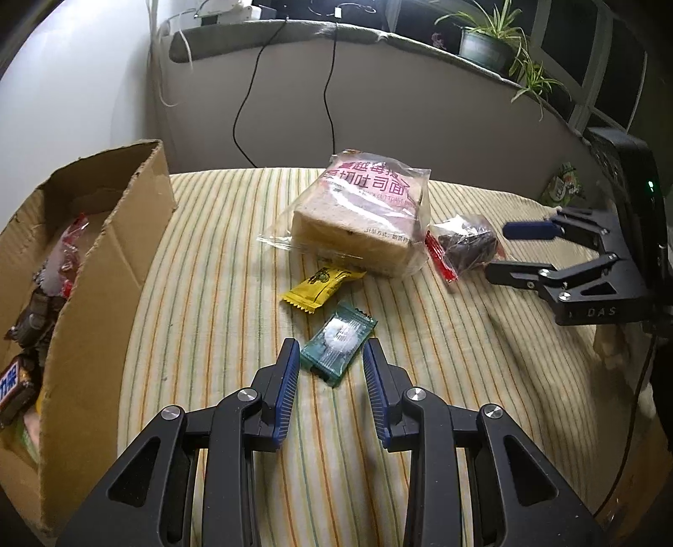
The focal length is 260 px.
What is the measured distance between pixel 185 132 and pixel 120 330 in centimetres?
50.1

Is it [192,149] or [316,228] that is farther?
[192,149]

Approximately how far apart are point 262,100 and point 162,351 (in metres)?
0.48

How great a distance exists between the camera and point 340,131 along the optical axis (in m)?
0.49

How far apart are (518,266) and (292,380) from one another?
0.515 feet

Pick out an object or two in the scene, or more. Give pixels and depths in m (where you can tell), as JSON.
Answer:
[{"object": "striped cloth", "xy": [219, 269], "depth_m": 0.157}, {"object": "yellow packet", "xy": [322, 283], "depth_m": 0.147}, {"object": "green candy packet", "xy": [339, 344], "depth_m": 0.132}, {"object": "cardboard box", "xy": [105, 269]}]

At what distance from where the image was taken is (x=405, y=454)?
4.02 inches

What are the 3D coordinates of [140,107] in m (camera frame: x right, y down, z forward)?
(-0.370, -0.331, 0.312)

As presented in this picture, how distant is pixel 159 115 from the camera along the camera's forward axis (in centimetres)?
37.6

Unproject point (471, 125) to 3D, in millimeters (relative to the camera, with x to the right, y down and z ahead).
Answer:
(345, -378, 486)

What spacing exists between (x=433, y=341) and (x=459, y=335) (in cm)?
2.2

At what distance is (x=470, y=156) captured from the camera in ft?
1.83

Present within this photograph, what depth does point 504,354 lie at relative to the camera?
0.14m

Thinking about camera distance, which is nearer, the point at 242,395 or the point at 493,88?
the point at 242,395

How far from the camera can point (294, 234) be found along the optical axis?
0.560 ft

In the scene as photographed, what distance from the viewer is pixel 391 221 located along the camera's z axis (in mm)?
161

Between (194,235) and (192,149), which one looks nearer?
(194,235)

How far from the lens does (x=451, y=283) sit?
0.18m
